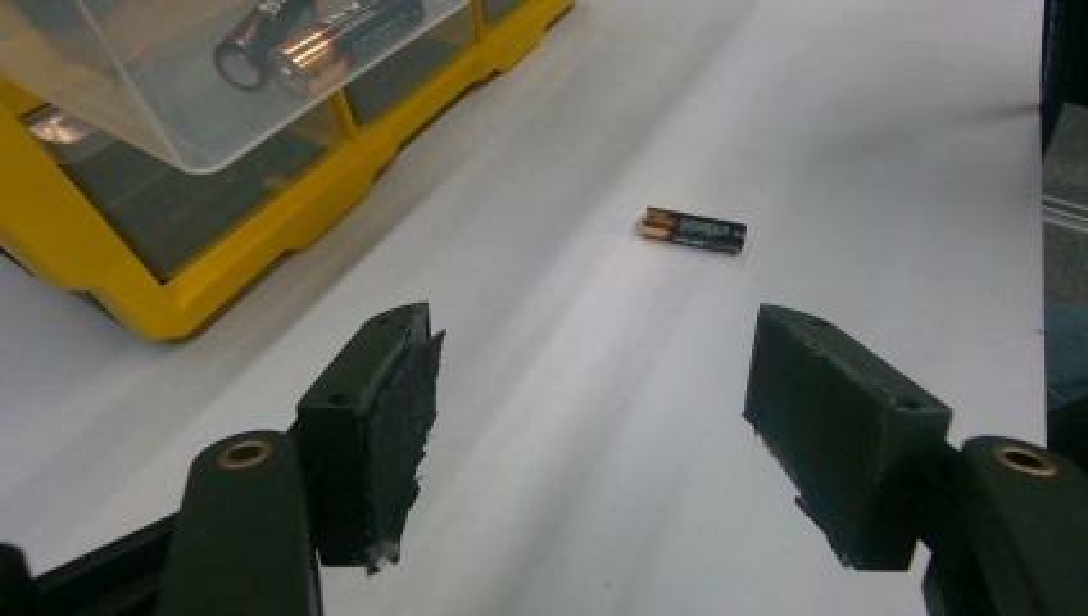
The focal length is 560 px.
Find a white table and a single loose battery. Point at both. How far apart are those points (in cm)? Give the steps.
White table: at (832, 103), depth ≈ 35.7 cm
Single loose battery: at (694, 229), depth ≈ 27.4 cm
Difference across the image ≈ 14.6 cm
Depth difference = 35.7 - 27.4 = 8.3 cm
Total distance = √(difference across the image² + depth difference²) = √(14.6² + 8.3²) = 16.8 cm
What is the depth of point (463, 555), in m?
0.193
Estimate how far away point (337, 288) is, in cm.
26.7
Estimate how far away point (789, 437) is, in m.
0.092
